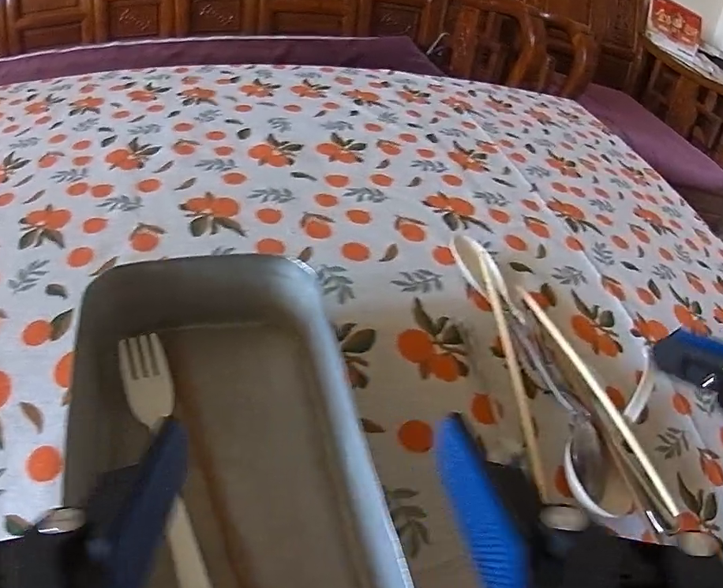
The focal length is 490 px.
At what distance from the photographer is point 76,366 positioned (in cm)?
18.8

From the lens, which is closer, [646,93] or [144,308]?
[144,308]

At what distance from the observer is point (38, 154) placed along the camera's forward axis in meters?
0.398

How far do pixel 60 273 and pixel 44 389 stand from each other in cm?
9.9

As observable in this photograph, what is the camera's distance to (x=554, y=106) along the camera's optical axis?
727mm

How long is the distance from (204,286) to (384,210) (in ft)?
0.625

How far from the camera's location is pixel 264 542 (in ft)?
0.650

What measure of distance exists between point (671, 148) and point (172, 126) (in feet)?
3.797

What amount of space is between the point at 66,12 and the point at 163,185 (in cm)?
106.1

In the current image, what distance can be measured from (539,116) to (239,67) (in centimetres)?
44.5

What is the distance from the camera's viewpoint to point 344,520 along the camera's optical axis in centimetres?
21.3

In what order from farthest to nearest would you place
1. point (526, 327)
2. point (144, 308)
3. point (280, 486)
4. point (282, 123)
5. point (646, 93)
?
1. point (646, 93)
2. point (282, 123)
3. point (526, 327)
4. point (144, 308)
5. point (280, 486)

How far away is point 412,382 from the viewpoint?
11.07 inches

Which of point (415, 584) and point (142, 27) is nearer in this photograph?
point (415, 584)

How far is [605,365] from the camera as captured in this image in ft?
1.046

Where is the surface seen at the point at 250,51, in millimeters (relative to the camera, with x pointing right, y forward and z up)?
(-243, 992, 557)

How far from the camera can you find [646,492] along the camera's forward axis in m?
0.238

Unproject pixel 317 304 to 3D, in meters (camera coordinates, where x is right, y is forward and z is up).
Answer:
(-0.022, 0.248, -0.005)

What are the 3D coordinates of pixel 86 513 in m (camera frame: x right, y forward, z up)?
(-0.051, 0.074, -0.042)

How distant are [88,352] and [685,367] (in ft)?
0.972

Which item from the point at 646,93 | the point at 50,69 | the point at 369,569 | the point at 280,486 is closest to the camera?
the point at 369,569

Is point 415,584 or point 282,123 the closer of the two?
point 415,584

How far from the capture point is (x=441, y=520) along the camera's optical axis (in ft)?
0.728
